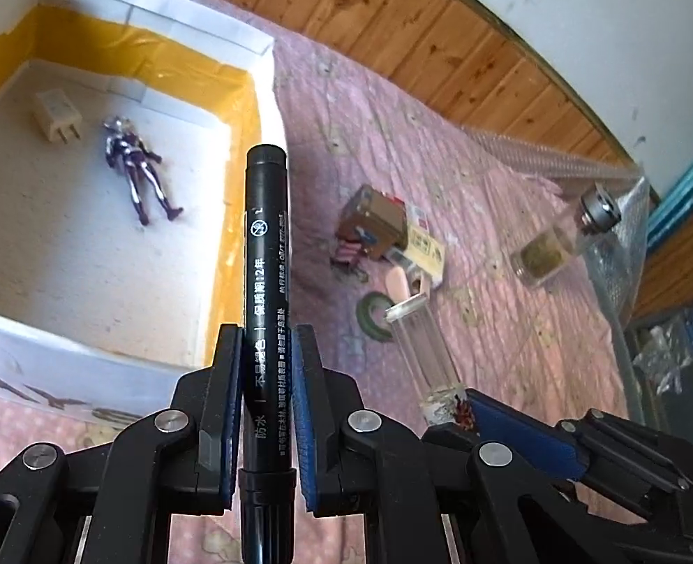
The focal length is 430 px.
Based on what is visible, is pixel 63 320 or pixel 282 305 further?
pixel 63 320

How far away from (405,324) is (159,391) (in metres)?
0.10

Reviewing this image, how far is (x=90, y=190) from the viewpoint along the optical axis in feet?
0.93

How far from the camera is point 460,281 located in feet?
1.74

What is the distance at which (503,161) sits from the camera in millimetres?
880

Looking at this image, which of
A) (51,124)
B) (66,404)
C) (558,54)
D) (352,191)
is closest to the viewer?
(66,404)

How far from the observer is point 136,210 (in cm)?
30.2

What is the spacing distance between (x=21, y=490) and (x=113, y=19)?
374mm

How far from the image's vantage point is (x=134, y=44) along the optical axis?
305 millimetres

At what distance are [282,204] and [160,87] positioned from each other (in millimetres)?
308

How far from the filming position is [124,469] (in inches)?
2.53

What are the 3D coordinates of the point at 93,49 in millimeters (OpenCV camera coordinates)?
(-222, -208, 297)

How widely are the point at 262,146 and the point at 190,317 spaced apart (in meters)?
0.19

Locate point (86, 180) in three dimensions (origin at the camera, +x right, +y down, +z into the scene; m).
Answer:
(-0.201, -0.076, 0.285)

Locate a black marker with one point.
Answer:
[266, 266]

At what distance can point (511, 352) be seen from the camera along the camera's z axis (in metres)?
0.52

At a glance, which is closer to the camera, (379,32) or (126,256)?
(126,256)

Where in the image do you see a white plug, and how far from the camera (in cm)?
[56, 115], 26.9 cm

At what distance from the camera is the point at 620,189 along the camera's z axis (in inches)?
36.59
